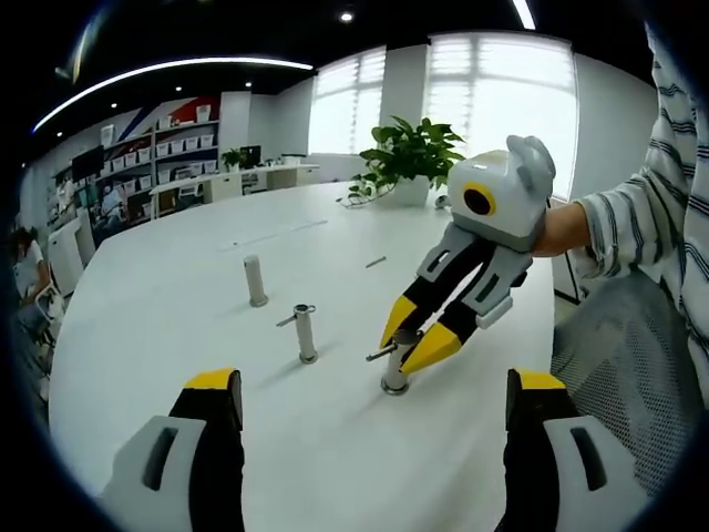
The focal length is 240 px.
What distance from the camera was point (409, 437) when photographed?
0.151 m

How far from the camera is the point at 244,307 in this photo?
27.7 centimetres

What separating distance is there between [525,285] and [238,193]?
3074 millimetres

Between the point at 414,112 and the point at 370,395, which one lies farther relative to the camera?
the point at 414,112

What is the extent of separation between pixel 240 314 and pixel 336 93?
13.619 ft

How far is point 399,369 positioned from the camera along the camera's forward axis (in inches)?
6.63

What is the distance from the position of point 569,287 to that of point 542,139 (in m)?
1.486

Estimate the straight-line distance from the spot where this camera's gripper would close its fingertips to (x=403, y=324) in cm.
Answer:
7.1

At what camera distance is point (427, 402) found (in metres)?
0.182

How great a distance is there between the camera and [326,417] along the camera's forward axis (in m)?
0.164

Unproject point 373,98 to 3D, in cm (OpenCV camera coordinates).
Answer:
(6.1, -244.8, 267.9)

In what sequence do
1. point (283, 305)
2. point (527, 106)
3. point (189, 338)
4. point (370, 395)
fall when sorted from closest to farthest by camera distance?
point (370, 395)
point (189, 338)
point (283, 305)
point (527, 106)

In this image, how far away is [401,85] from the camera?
7.366ft

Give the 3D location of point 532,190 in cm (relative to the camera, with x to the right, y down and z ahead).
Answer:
(11.0, -5.4, 12.4)

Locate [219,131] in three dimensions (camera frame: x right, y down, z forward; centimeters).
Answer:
(-321.5, -298.8, 361.1)

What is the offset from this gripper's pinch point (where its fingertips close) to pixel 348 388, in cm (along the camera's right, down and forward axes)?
(-2.3, 4.8, 7.8)

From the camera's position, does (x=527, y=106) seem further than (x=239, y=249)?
Yes

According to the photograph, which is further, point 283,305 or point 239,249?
point 239,249

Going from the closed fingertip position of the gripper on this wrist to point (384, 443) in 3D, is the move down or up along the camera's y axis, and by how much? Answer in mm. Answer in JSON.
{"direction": "down", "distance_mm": 76}

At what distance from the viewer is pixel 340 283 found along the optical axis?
35.2 centimetres

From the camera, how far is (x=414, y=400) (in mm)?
184

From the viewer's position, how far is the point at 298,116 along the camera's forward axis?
3.832 metres

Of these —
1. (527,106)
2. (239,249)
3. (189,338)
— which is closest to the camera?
(189,338)

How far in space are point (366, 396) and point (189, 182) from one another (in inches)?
129.27

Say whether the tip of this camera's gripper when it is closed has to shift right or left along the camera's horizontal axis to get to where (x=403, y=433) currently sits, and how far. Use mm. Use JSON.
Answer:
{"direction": "right", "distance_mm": 24}

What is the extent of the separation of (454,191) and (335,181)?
3.789m

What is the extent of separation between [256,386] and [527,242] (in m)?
0.257
